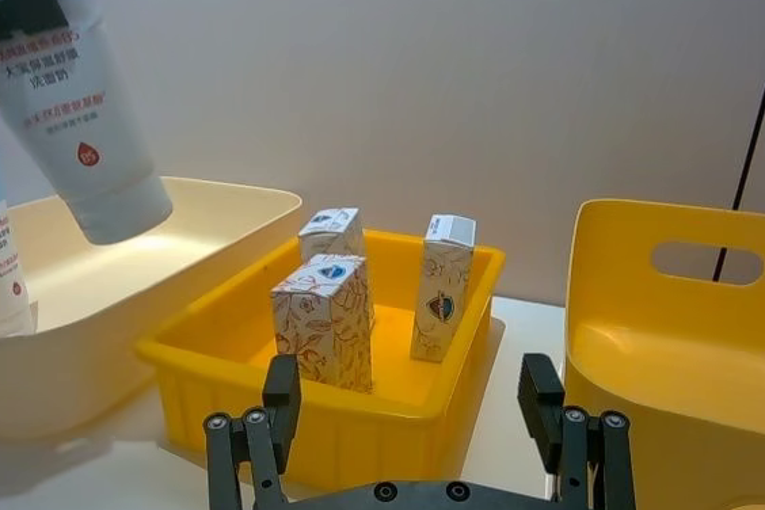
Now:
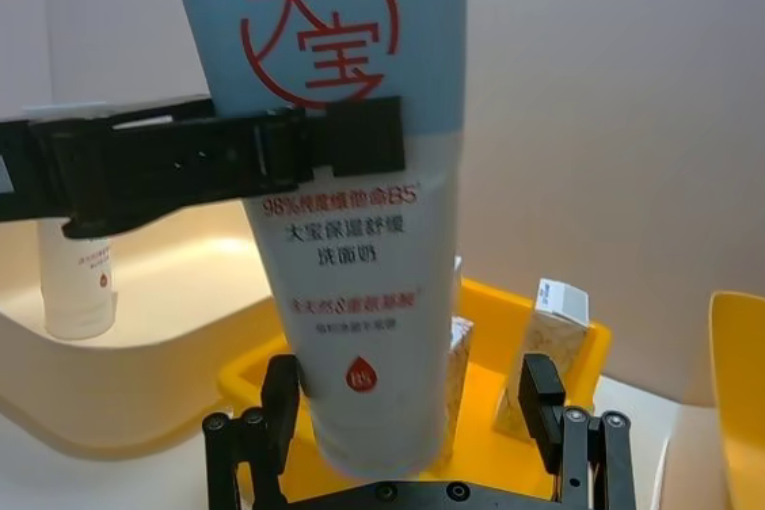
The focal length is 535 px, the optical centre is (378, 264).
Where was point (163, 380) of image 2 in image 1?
[87, 360]
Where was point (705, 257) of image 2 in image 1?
[576, 174]
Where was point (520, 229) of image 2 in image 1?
[415, 179]
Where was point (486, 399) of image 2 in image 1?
[404, 335]
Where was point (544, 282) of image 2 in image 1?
[435, 217]
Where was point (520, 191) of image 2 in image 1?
[408, 143]
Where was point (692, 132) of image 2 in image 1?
[545, 64]
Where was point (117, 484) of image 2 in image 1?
[59, 465]
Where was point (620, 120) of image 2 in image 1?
[483, 63]
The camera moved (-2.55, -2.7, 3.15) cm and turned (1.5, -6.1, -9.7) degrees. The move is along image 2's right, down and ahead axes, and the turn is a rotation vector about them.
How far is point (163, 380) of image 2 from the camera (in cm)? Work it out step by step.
Match in image 1: (87, 360)
Lens distortion: small
Corrected for the turn = (87, 360) rotated by (-1.5, 6.1, 9.7) degrees = (144, 326)
Disparity in y = 326 - 380 = -54 px
Pixels from centre = 326 - 264 = 62 px
Depth = (focal length * move down - pixels from centre * move ahead) / disparity = (535 * (-2.7) - 62 * 3.15) / (-54) = (-1444.5 - 195.3) / (-54) = -1639.8 / (-54) = 30.4 cm
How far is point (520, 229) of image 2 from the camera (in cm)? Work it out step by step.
Match in image 1: (415, 179)
Lens distortion: small
Corrected for the turn = (415, 179) rotated by (-1.5, 6.1, 9.7) degrees = (485, 204)
Disparity in x = 485 - 520 = -35 px
Pixels from centre = 485 - 378 = 107 px
Depth = (focal length * move right - pixels from centre * move ahead) / disparity = (535 * (-2.55) - 107 * 3.15) / (-35) = (-1364.25 - 337.05) / (-35) = -1701.3 / (-35) = 48.6 cm
